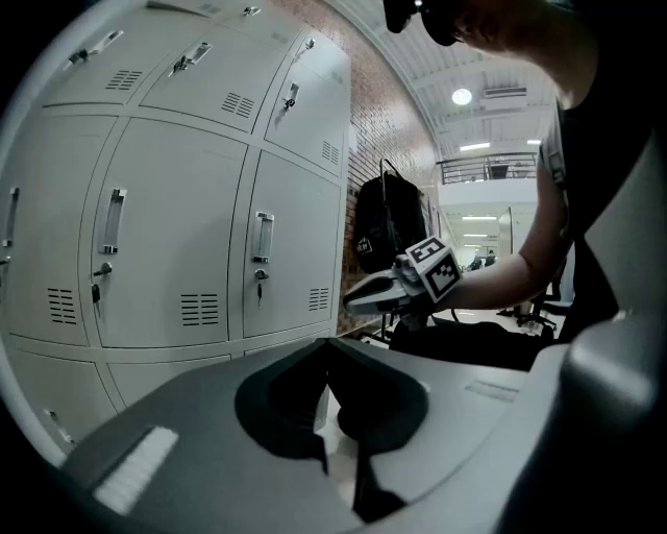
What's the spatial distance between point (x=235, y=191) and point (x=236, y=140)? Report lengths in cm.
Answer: From point (x=235, y=191) to point (x=236, y=140) it is 12.7 centimetres.
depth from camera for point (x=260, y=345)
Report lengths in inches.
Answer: Point (x=260, y=345) appears at a camera distance of 13.5 inches.
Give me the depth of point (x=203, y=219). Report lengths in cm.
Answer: Along the camera's viewing axis, point (x=203, y=219) is 24.8 centimetres out.
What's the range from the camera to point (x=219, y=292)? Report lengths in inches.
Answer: Seen from the camera, point (x=219, y=292) lies at a depth of 11.0 inches.
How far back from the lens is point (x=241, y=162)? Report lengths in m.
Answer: Seen from the camera, point (x=241, y=162) lies at a depth of 0.280 metres.
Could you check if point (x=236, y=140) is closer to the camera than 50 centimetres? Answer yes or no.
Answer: Yes.
